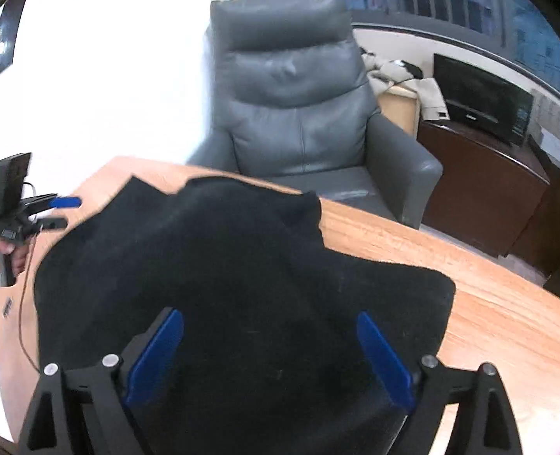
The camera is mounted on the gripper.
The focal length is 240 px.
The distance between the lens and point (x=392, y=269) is 19.6 cm.
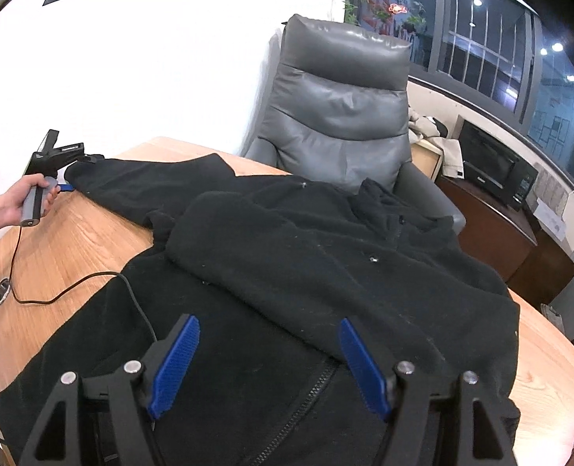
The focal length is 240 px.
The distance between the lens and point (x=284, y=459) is 13.6 cm.
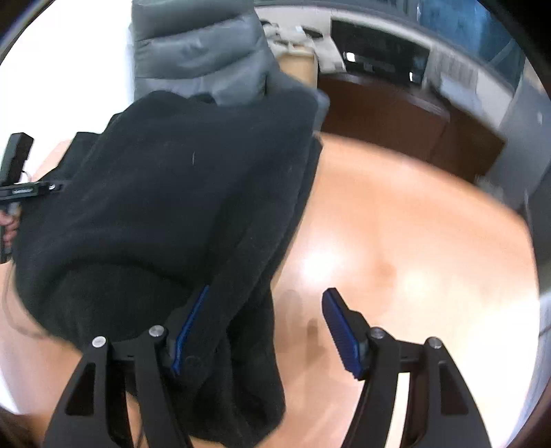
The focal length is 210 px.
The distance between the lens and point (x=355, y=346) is 6.9 cm.
